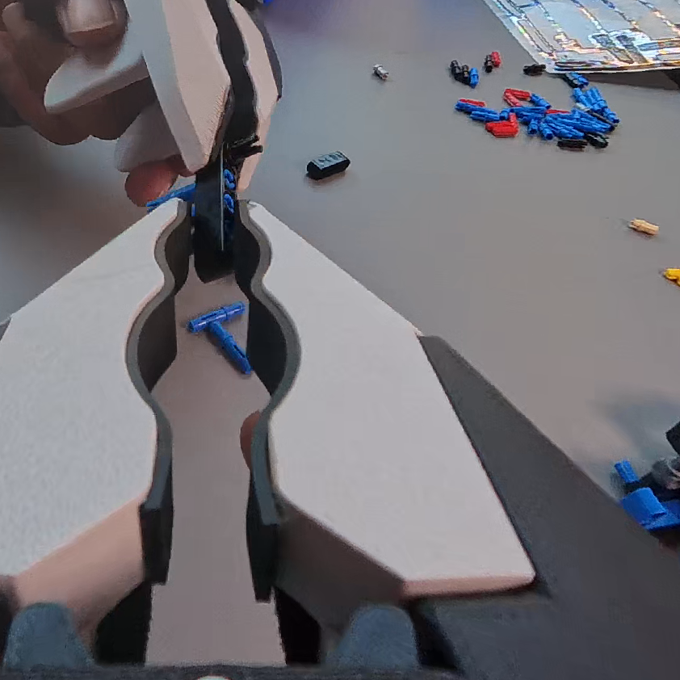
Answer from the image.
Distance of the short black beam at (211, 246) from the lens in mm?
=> The short black beam at (211, 246) lies at roughly 139 millimetres from the camera.
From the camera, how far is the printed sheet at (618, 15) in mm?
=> Looking through the camera, the printed sheet at (618, 15) is about 513 millimetres away.
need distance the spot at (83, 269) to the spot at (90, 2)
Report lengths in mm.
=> From the spot at (83, 269) to the spot at (90, 2) it is 123 millimetres.
